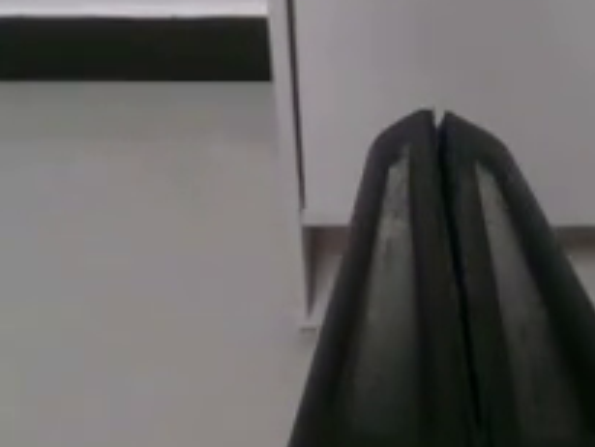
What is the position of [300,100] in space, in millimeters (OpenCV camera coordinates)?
(1, -59, 452)

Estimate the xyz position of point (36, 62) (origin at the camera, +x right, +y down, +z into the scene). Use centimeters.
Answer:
(-19.9, -12.4, 73.2)

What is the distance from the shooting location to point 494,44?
1.388 feet

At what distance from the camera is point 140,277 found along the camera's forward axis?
2.175 ft

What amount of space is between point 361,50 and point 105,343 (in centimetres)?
30.5

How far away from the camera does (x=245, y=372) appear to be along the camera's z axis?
623 millimetres

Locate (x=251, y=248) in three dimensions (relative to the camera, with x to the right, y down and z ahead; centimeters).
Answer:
(-3.3, 1.7, 67.3)

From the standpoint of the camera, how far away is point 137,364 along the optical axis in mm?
629

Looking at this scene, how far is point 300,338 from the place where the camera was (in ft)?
2.076

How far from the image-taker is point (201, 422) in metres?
0.607

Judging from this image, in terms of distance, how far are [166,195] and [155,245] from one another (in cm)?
4.1

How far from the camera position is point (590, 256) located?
0.618 m

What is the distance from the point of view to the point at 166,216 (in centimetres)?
68.7

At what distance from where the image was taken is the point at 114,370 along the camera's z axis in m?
0.627
